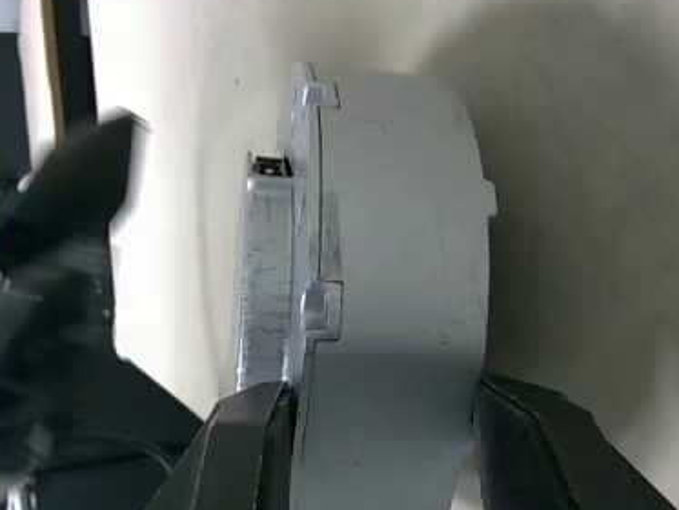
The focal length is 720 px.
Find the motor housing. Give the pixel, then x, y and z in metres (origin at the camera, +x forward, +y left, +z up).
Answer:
(397, 345), at (0.091, -0.007, -0.012)

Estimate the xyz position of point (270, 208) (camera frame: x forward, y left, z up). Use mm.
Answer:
(106, 10, 6)

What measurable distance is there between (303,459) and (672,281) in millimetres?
55

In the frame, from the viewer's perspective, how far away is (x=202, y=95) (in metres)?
0.30

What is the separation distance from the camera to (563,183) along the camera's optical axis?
115 millimetres

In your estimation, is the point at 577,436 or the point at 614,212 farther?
the point at 614,212

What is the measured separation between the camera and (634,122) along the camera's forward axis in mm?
102

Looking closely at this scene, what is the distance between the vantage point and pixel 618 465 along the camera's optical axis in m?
0.07

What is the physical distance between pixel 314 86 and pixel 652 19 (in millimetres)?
45

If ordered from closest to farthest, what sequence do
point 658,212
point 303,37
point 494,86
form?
point 658,212
point 494,86
point 303,37

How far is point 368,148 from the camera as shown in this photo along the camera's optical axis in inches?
3.93

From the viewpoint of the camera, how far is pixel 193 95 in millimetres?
317

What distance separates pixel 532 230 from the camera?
0.12 metres

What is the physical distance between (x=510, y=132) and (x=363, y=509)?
0.07 m

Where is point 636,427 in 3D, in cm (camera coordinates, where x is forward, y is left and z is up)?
(10.5, -4.3, -2.5)

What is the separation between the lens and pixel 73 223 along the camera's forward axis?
18.6 centimetres

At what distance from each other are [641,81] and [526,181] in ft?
0.09

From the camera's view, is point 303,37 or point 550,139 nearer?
point 550,139
